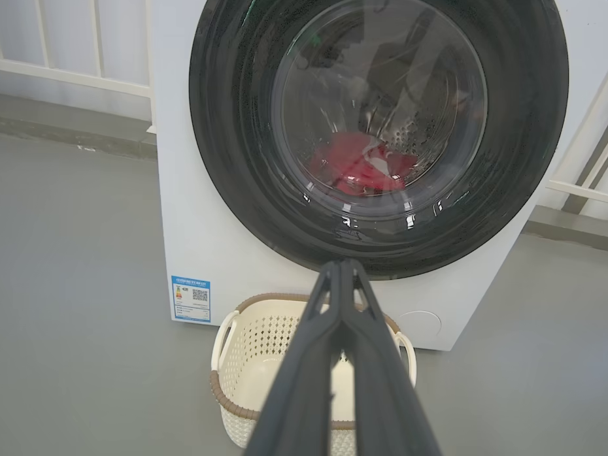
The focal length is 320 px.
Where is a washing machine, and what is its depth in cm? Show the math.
Pixel: (373, 105)
Endpoints: (159, 167), (551, 167)
Span in pixels = 551 - 159 = 392 px
Physical span ≈ 52.6 cm
Depth = focal length × physical span / span in pixels = 320 × 52.6 / 392 = 42.9 cm
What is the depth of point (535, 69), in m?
0.36
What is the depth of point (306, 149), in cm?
47.1
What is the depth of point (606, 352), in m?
0.78
